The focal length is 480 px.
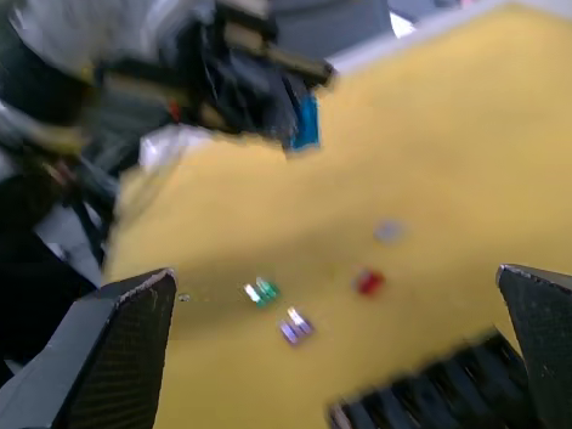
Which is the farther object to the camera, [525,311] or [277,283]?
[277,283]

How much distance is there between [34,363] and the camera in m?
0.06

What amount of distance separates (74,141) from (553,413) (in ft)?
1.05

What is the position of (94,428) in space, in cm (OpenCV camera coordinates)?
(-2.6, 2.9, 6.2)

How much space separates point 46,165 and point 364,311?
0.24 meters

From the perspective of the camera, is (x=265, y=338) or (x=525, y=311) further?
(x=265, y=338)

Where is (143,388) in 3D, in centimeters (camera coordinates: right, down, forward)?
(-2.5, 3.0, 8.1)

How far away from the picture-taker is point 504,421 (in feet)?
0.66

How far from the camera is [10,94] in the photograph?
0.30 meters

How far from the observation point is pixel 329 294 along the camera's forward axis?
12.46 inches

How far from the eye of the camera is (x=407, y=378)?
22.1 cm

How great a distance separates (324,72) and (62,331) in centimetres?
21.2

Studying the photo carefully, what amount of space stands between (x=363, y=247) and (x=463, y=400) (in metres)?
0.15

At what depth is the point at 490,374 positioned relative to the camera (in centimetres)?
20.6

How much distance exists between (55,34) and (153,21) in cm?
7.6

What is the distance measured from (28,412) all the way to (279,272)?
293 millimetres

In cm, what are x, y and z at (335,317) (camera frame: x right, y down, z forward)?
(3.1, 6.6, 29.8)

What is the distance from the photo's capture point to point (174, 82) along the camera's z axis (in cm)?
22.6

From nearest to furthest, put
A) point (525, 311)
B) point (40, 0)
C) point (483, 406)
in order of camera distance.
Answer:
1. point (525, 311)
2. point (483, 406)
3. point (40, 0)

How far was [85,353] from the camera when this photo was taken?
64 millimetres

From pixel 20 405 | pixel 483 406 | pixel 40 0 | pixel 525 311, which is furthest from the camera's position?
pixel 40 0

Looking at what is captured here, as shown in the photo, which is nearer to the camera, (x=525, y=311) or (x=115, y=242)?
(x=525, y=311)

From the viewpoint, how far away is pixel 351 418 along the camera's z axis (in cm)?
21.4
